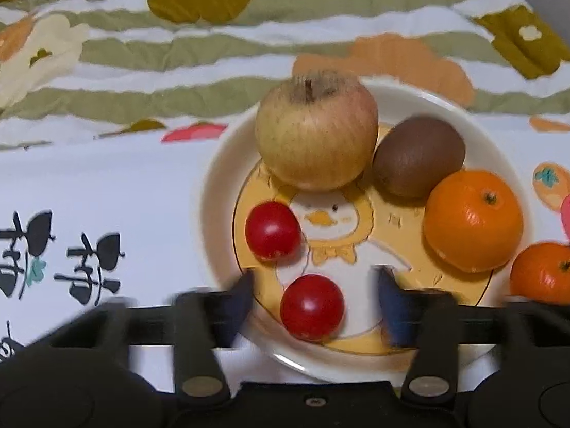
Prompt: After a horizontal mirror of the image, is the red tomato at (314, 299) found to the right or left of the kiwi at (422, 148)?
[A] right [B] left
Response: A

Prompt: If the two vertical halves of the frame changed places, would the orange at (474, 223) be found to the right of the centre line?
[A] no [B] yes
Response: A

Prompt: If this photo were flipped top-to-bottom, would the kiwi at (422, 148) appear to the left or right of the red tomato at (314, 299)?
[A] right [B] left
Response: A

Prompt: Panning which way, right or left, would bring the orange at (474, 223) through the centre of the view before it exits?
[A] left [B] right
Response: B

